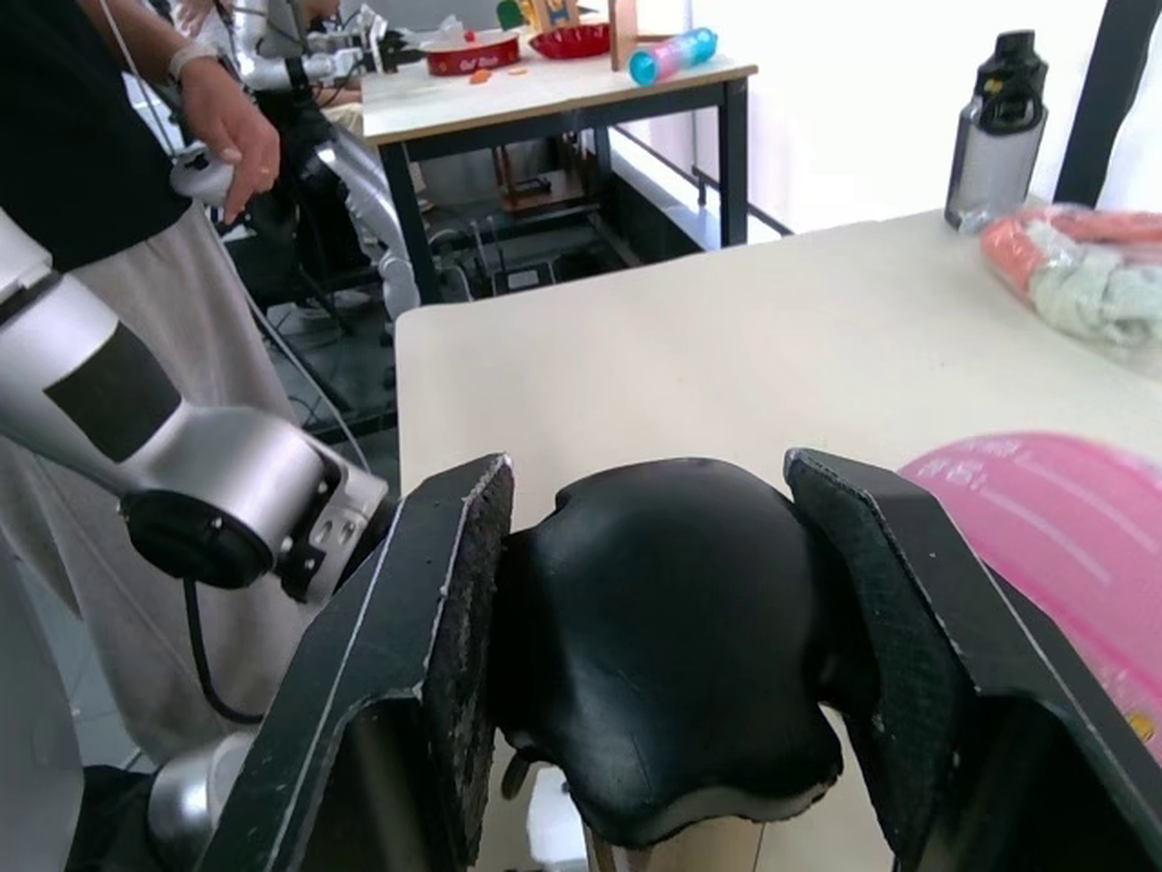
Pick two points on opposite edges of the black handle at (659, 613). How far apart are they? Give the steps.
True size: about 4.1 cm
Opposite edges: (640, 463), (686, 827)
Size in the image = sqrt((686 - 640)^2 + (827 - 463)^2) = 367 px
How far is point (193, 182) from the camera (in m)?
0.76
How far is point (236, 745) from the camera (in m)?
0.48
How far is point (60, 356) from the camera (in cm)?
29.0
